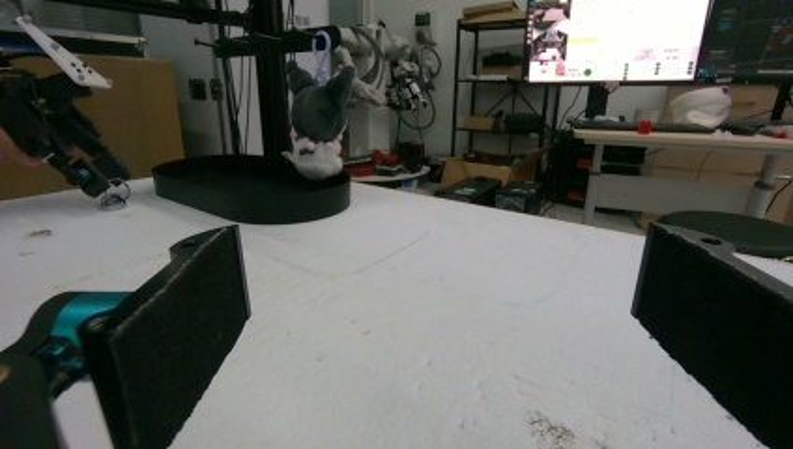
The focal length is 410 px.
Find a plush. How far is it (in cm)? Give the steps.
Location: (320, 100)
Opposite edges: (310, 178), (319, 85)
Apparent size = √((319 − 310)² + (178 − 85)²) = 93 px
Actual size ≈ 11.0 cm
Distance = focal length × actual size / apparent size = 410 × 11.0 / 93 = 48.5 cm
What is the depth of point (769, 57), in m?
1.37
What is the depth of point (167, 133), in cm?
193.7
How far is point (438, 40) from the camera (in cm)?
331.9
